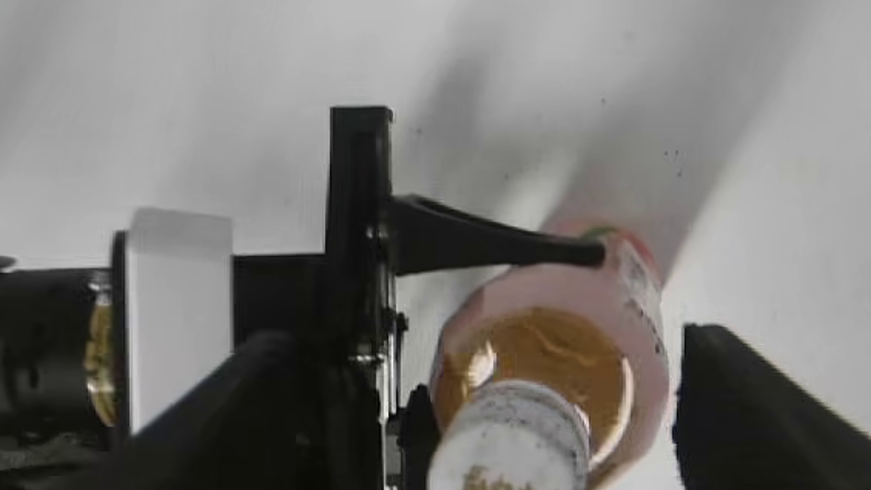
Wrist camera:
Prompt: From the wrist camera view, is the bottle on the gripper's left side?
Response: no

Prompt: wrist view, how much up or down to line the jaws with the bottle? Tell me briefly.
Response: The bottle is 18 mm down.

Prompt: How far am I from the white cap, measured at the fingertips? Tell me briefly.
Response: 21 mm from the fingertips.

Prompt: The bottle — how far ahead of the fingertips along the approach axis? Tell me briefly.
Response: I'd say 7 mm.

